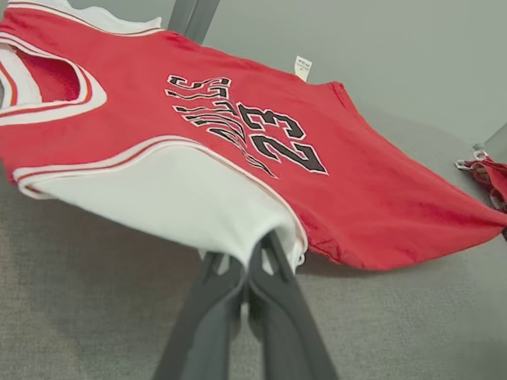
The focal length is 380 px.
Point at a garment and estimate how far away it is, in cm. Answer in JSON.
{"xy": [124, 95], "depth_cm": 29.5}
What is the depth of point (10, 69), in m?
0.281
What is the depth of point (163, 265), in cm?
23.3
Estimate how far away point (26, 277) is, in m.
0.195
